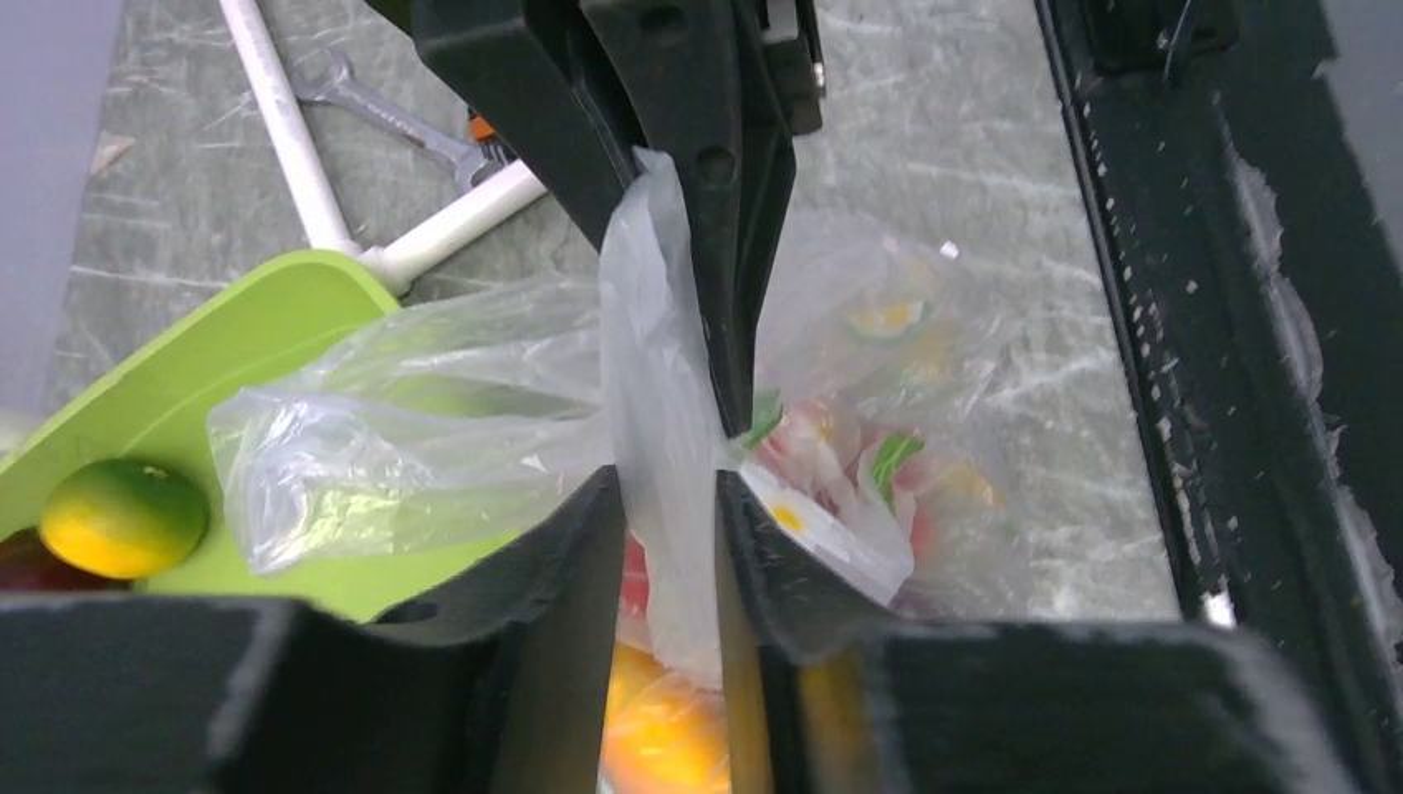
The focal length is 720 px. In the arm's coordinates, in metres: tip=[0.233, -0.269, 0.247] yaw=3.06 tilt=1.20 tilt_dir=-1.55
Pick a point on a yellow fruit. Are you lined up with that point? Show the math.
Yellow fruit: pixel (124, 520)
Going straight down, the gripper lands at: (694, 500)
Offset right in the picture ≈ -0.367 m
Offset up in the picture ≈ 0.019 m (measured parallel to the ground, though from here the point appears below the landing spot)
Picture right, in the arm's axes = (cos(yaw), sin(yaw)) = (cos(3.06), sin(3.06)) = (-0.997, 0.082)
Picture up, in the arm's axes = (-sin(yaw), cos(yaw)) = (-0.082, -0.997)
Move = offset right * picture right + offset up * picture up = -0.367 * (-0.997, 0.082) + 0.019 * (-0.082, -0.997) = (0.364, -0.049) m
Goal = tip + move = (0.233, -0.269) + (0.364, -0.049) = (0.597, -0.318) m
Length of the move = sqrt(0.364^2 + (-0.049)^2) = 0.367 m
Lined up (within 0.02 m)? 0.367 >= 0.02, so no
